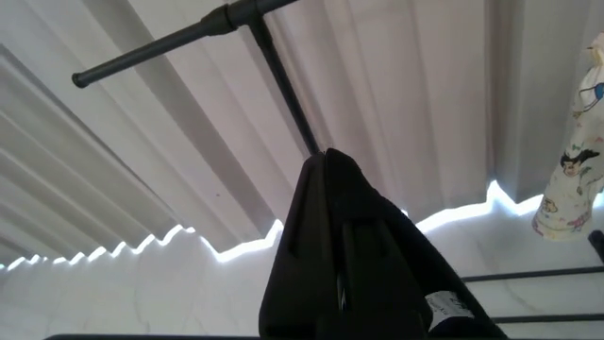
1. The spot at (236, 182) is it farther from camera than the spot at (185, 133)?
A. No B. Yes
B
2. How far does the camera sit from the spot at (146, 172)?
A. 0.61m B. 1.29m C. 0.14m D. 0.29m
B
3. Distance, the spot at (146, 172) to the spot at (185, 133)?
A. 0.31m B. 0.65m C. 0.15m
A
